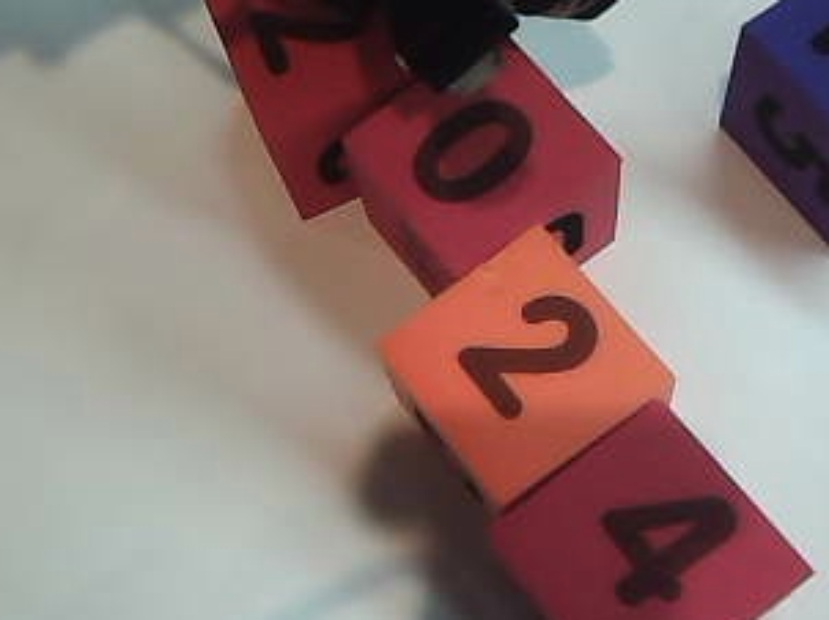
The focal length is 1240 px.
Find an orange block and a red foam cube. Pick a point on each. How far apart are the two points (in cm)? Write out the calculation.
Orange block: pixel (517, 366), depth ≈ 29.0 cm
Red foam cube: pixel (640, 550), depth ≈ 27.4 cm
Gap across the image ≈ 4.7 cm
Depth gap = 29.0 - 27.4 = 1.6 cm
Total distance = √(gap across the image² + depth gap²) = √(4.7² + 1.6²) = 5.0 cm
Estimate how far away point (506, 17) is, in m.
0.193
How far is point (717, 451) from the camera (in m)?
0.327
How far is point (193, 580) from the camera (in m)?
0.341
